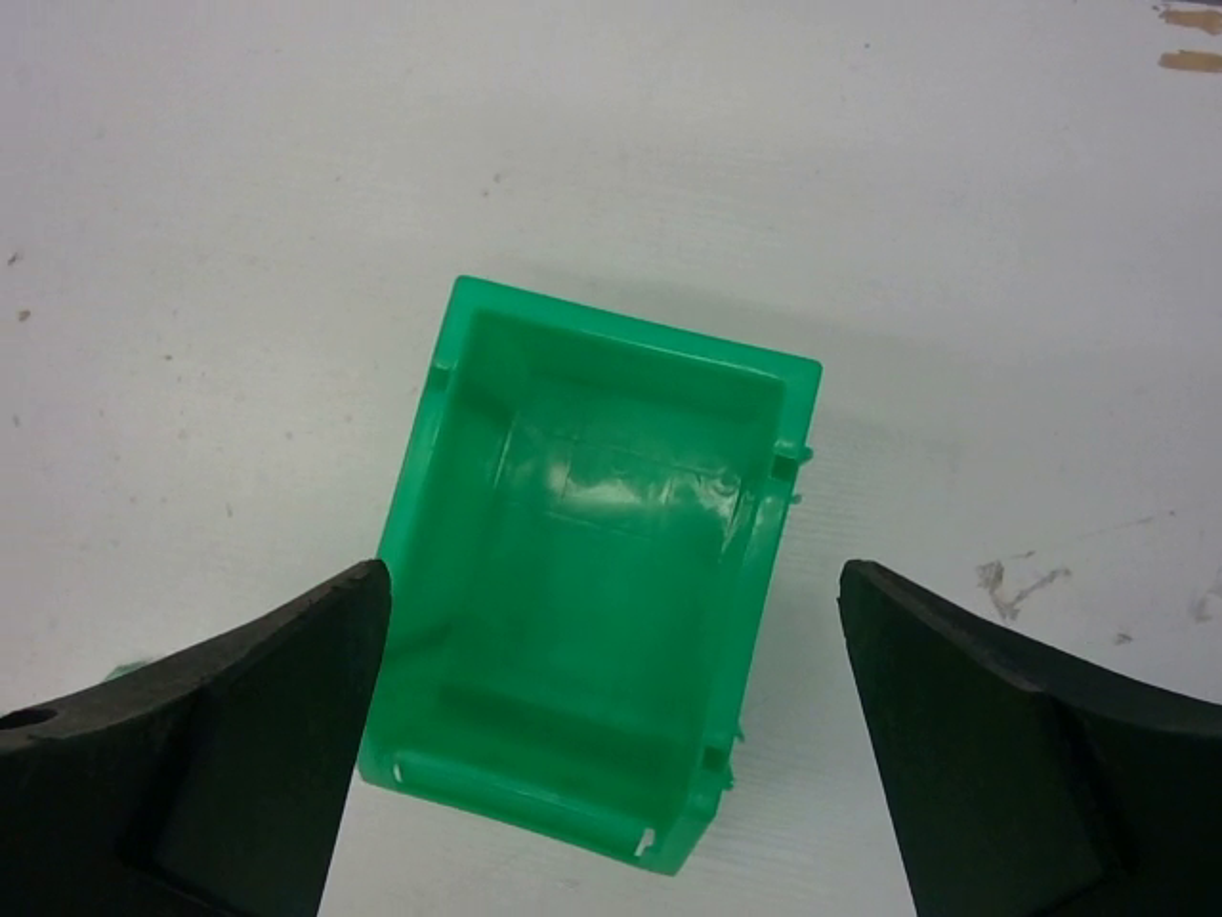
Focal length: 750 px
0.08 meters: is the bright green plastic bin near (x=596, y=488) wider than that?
Yes
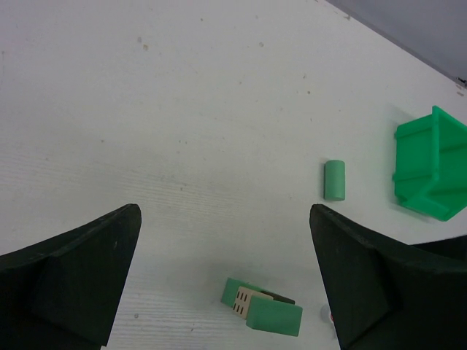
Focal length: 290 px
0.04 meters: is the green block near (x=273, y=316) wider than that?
No
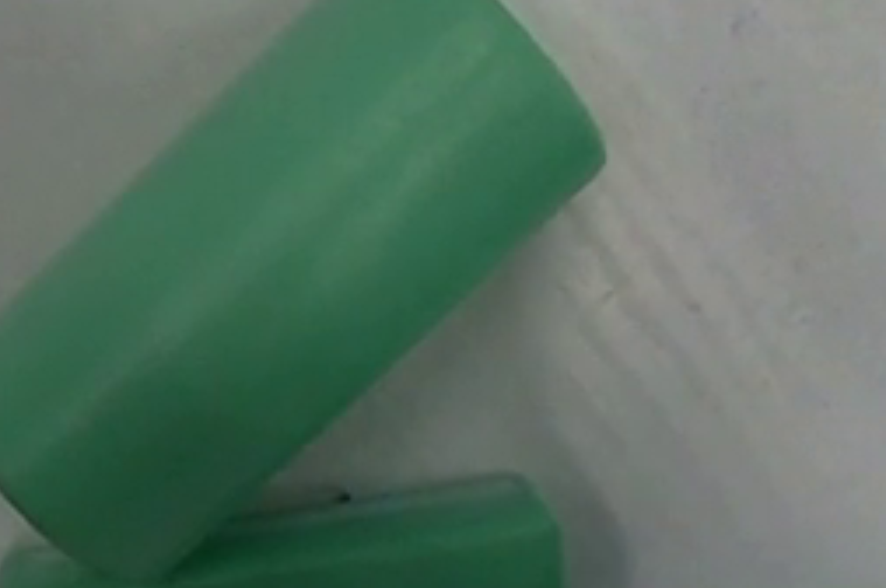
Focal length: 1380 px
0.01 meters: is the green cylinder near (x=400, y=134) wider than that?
Yes
